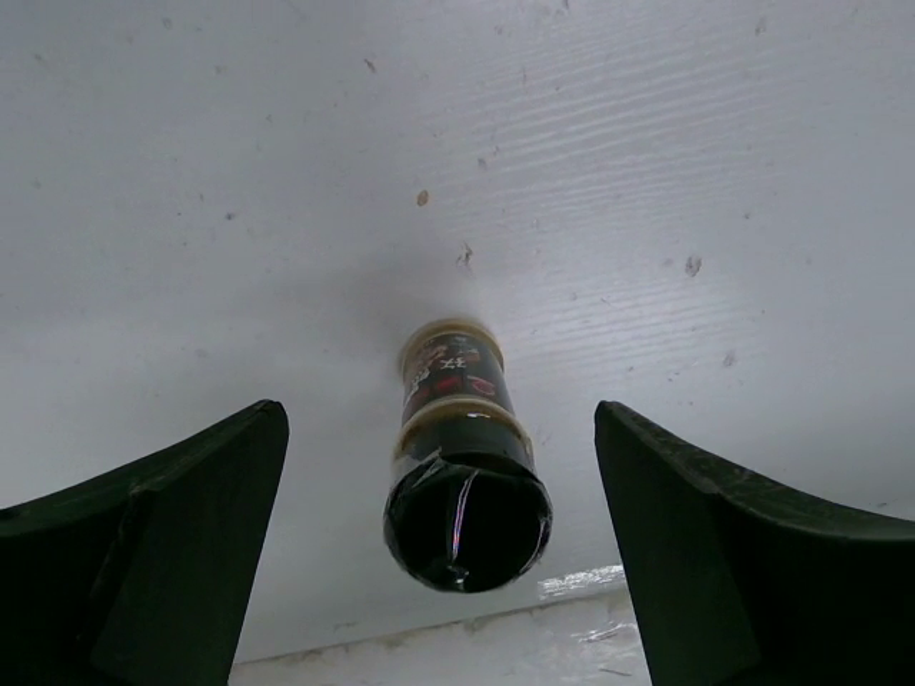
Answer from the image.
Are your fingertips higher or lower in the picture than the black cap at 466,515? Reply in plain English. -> In the picture, the fingertips appear higher than the black cap at 466,515.
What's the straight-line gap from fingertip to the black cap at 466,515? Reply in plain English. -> Distance from the fingertips to the black cap at 466,515: 1.2 inches.
